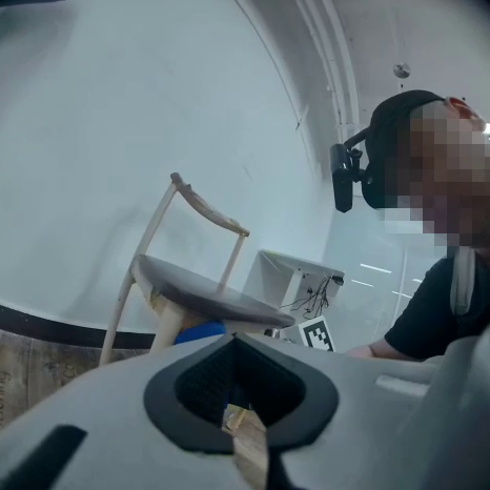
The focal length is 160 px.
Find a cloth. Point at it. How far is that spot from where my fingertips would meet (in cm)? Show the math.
Where the fingertips would meet: at (240, 332), depth ≈ 11.0 cm
Cloth: at (202, 331), depth ≈ 19.2 cm
Forward = object depth - fingertip depth = 19.2 - 11.0 = 8.2 cm
Right of the fingertips ≈ -4.3 cm
Down from the fingertips ≈ 4.0 cm
Straight-line distance = √(forward² + right² + down²) = √(8.2² + (-4.3)² + 4.0²) = 10.1 cm
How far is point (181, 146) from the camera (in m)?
0.56
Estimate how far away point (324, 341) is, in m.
0.20
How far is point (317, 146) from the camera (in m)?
1.89
